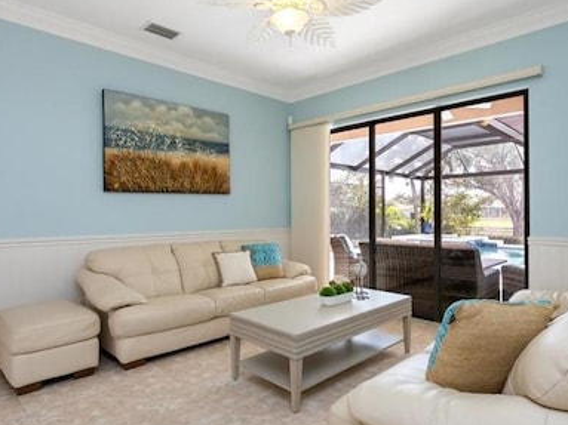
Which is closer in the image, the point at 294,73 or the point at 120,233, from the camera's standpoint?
the point at 120,233

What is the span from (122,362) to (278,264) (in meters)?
1.89

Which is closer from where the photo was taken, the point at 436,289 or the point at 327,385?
the point at 327,385

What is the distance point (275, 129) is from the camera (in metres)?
5.14

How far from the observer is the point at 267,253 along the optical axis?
13.9ft

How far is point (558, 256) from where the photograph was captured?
10.1 feet

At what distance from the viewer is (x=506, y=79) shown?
3.28 meters

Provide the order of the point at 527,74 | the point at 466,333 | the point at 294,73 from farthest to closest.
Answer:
the point at 294,73, the point at 527,74, the point at 466,333

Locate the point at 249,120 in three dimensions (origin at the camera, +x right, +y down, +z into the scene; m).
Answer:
(-0.43, -1.18, 4.84)

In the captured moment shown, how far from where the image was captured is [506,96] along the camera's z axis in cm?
343

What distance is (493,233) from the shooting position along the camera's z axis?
3623 millimetres

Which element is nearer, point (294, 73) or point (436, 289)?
point (436, 289)

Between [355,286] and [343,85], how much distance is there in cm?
261

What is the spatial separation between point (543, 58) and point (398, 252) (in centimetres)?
223

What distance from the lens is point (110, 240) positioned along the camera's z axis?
3.70 meters

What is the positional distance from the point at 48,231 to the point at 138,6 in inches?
81.1

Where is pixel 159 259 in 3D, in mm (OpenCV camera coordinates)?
(-1195, 461, 3665)

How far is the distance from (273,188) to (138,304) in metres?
2.59

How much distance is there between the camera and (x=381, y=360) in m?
2.91

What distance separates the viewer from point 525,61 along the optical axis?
3224 mm

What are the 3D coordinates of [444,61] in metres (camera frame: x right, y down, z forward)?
(1.61, -1.51, 3.73)

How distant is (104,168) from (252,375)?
7.75 feet

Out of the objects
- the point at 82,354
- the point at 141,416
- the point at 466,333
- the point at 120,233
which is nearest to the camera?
the point at 466,333
